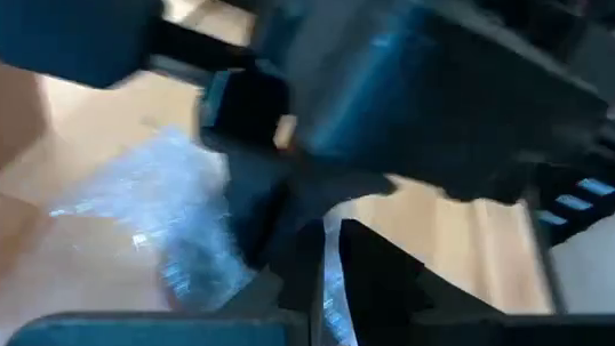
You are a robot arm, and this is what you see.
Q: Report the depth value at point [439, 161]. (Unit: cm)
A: 8 centimeters
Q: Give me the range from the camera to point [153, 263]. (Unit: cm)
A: 24 centimeters
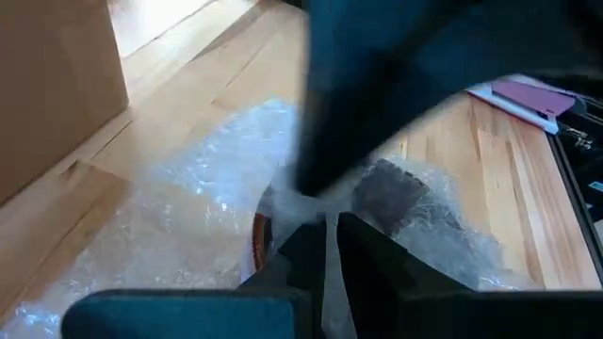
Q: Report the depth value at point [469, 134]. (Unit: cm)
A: 35 centimeters
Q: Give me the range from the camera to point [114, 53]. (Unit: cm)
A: 21 centimeters
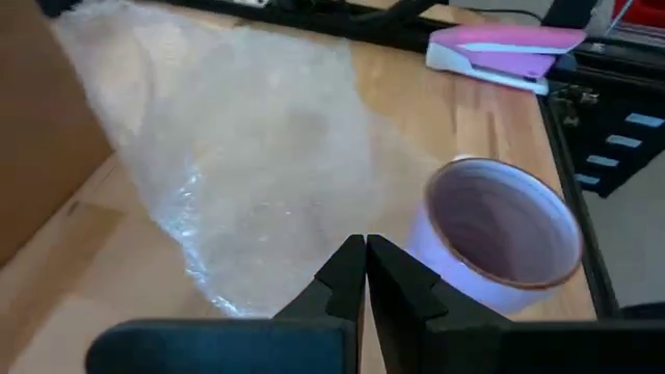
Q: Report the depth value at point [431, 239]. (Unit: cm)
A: 18 centimeters
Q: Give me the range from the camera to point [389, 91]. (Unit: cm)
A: 44 centimeters
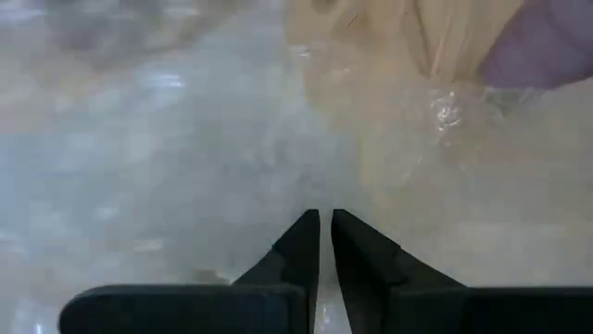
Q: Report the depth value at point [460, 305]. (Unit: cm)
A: 4 centimeters
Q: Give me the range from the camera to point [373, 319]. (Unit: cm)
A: 7 centimeters
